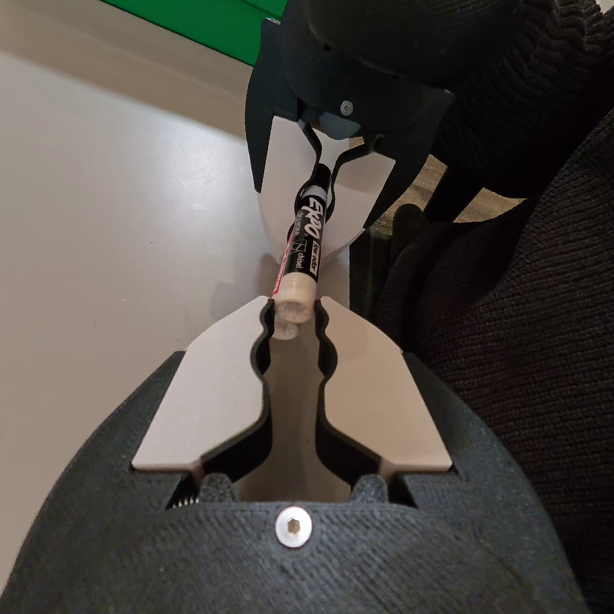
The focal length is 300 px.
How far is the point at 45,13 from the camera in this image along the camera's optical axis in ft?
0.907

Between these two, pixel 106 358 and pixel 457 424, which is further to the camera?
pixel 106 358

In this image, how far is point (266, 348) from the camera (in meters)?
0.101

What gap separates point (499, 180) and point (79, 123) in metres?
0.366

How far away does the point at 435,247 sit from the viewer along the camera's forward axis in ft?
1.018

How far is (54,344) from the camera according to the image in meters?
0.150

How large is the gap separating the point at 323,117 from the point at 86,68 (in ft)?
0.782

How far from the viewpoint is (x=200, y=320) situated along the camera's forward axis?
0.184 metres

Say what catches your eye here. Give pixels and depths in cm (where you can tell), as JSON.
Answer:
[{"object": "beige table", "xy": [77, 236], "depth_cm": 18.4}, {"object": "black dry-erase marker", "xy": [307, 236], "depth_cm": 15.6}, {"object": "red strip", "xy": [281, 271]}]

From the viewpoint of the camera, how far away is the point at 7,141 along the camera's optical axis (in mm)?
199

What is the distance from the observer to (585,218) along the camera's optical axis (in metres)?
0.193

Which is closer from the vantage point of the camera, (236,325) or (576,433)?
(236,325)

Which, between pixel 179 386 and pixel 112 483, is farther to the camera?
pixel 179 386

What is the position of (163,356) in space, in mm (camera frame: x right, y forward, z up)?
(-82, 166, -29)

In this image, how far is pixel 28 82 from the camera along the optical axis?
0.757 ft

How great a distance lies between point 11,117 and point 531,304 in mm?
366

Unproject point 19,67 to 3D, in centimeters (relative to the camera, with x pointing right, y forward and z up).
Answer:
(-22.1, 23.5, 18.2)

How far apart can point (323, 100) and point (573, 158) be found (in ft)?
0.598
